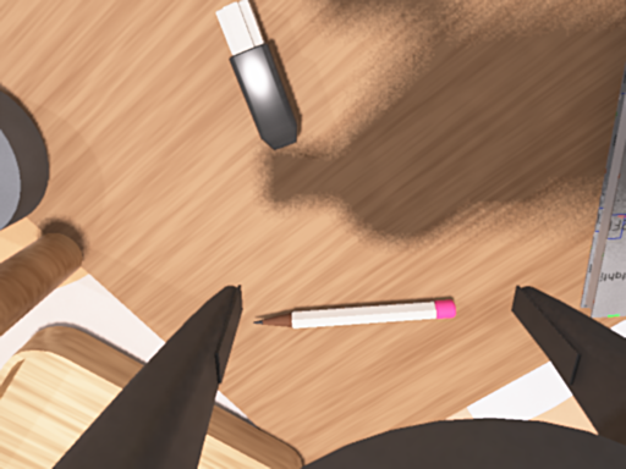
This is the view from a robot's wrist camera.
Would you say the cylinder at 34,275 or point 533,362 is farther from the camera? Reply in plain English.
Between the cylinder at 34,275 and point 533,362, the one lying at greater depth is point 533,362.

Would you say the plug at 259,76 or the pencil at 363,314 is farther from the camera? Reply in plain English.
Between the plug at 259,76 and the pencil at 363,314, the one lying at greater depth is the pencil.

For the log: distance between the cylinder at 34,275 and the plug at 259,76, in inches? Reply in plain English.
The plug at 259,76 lies at a distance from the cylinder at 34,275 of about 4.5 inches.

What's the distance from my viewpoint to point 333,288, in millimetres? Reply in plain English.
Point 333,288 is at a depth of 200 millimetres.

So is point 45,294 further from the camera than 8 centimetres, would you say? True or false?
true

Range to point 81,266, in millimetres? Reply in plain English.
The distance between the lens and point 81,266 is 197 millimetres.

